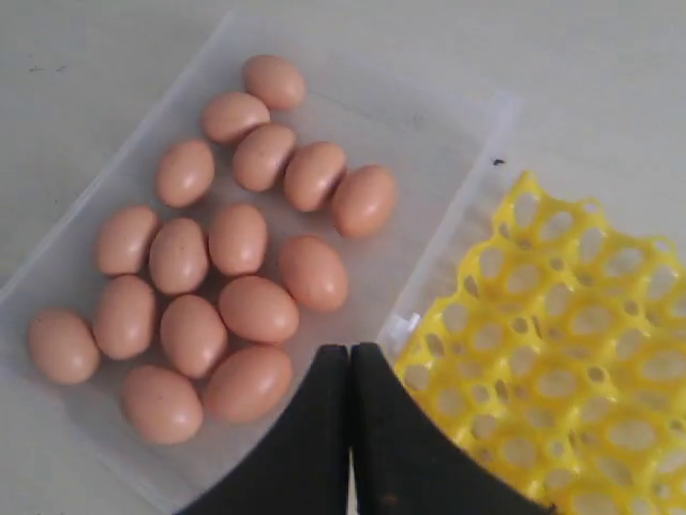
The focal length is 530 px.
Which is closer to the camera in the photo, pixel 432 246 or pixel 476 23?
pixel 432 246

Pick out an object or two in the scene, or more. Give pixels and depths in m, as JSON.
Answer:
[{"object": "tray", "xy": [579, 355], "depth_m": 0.327}, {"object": "box", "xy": [450, 230], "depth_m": 0.404}, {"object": "eggs", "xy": [313, 274], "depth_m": 0.348}]

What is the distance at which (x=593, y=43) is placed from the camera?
45.9cm

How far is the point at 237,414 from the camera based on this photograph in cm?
32.9

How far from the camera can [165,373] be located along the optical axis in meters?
0.345

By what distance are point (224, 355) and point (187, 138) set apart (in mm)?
200

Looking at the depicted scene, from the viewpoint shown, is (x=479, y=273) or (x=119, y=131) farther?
(x=119, y=131)

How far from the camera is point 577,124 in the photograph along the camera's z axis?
1.411 feet

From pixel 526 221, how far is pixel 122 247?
0.290m

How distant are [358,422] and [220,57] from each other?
453 mm

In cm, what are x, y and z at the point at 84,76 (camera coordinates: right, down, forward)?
(-23.8, -14.8, 49.4)

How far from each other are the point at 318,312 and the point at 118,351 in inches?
5.40

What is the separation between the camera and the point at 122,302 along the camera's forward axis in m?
0.357

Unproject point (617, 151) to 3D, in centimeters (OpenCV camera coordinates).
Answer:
(21.6, -6.7, 41.8)

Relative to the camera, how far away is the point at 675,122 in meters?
0.422

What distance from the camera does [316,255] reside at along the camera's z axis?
356mm

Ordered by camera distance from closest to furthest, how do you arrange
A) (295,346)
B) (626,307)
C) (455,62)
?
(626,307) → (295,346) → (455,62)

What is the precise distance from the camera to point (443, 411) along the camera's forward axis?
0.329 metres
